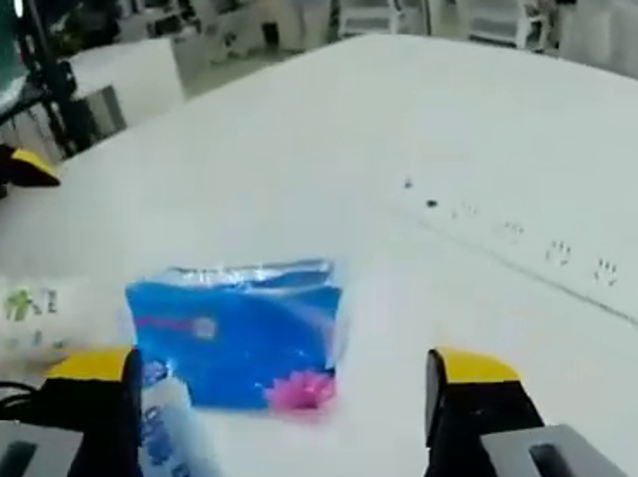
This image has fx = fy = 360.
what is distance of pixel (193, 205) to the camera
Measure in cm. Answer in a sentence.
Pixel (193, 205) appears at a camera distance of 34 cm.

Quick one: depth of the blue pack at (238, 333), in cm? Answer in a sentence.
The blue pack at (238, 333) appears at a camera distance of 20 cm.

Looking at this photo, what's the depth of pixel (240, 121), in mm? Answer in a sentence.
The camera is separated from pixel (240, 121) by 490 mm.

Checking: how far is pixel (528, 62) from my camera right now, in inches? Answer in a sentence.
Pixel (528, 62) sits 22 in from the camera.

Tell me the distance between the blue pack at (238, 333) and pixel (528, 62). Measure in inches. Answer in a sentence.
The blue pack at (238, 333) and pixel (528, 62) are 27 in apart.

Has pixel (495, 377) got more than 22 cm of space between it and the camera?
No

